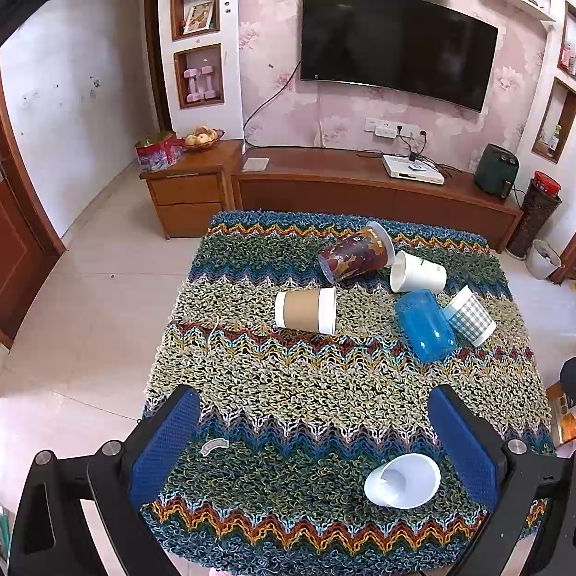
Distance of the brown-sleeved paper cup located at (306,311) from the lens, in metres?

0.388 m.

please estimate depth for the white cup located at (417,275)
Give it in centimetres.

43.9 cm.

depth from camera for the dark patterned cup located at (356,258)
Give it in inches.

18.0 in.

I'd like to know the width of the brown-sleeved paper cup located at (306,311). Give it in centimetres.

5.9 cm.

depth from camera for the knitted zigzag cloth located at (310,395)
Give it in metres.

0.371 m.

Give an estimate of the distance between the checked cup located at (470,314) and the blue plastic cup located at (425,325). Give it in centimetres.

8.5 cm.

